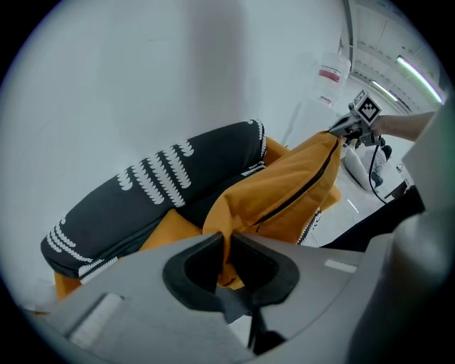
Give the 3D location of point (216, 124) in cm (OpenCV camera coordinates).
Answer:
(-5.1, -26.0, 47.3)

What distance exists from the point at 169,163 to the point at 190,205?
23.3 centimetres

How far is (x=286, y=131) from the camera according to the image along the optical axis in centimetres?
106.4

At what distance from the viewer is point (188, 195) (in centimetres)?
48.4

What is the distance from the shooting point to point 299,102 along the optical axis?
794 mm

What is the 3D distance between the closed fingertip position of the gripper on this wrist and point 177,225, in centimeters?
37.9

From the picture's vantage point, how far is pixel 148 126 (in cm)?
29.7

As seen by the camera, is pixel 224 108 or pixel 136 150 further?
pixel 224 108

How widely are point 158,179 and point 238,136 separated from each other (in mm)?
425

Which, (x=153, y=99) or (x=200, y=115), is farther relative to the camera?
(x=200, y=115)

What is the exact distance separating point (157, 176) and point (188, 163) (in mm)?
132

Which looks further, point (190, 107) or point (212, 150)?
point (212, 150)

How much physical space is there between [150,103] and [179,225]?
0.455 m

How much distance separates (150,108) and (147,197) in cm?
32.4

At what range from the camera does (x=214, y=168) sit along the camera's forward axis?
52.0cm

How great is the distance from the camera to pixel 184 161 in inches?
16.22

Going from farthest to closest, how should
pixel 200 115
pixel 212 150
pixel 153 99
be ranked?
pixel 212 150
pixel 200 115
pixel 153 99

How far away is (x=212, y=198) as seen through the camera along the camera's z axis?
1.775ft

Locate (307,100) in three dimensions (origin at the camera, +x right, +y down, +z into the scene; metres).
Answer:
(0.763, -0.748, 0.730)

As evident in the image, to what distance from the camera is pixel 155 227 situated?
1.379 feet

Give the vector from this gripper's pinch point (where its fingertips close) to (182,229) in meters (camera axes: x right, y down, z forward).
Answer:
(-0.189, 0.150, 0.289)

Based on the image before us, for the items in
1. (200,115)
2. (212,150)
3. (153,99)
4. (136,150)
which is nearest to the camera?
(153,99)

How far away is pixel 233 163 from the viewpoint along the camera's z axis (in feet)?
1.934

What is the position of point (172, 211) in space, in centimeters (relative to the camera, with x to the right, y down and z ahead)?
(-24.6, 14.3, 44.2)

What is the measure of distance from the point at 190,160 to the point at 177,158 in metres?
0.050

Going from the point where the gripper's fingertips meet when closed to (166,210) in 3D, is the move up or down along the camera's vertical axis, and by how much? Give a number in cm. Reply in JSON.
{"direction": "down", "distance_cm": 8.8}

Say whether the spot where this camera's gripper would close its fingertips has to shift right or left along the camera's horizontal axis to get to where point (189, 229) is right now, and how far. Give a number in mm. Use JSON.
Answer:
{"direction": "left", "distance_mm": 165}
